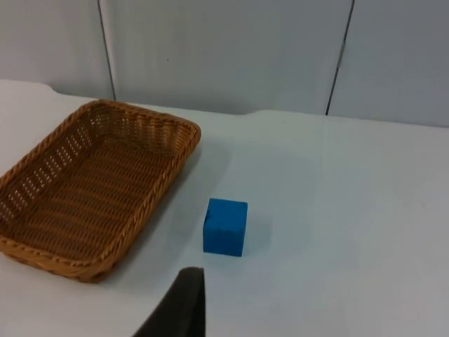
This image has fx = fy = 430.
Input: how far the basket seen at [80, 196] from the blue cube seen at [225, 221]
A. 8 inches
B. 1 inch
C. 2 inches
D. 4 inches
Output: A
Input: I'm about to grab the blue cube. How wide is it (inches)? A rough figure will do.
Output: 2 inches.
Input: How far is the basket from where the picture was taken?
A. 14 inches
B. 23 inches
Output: B
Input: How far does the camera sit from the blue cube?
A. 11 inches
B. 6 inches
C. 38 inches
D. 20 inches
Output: D
